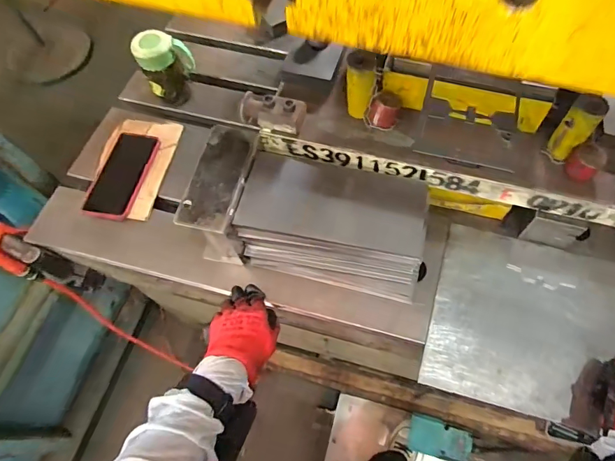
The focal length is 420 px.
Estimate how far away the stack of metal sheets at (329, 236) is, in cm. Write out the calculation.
Opposite edges: (230, 225), (427, 271)
Physical size ≈ 30.3 cm
Size in the image = √((427 - 230)² + (271 - 225)²) = 202 px
Distance from the camera = focal length × physical size / size in the image = 420 × 30.3 / 202 = 63.0 cm
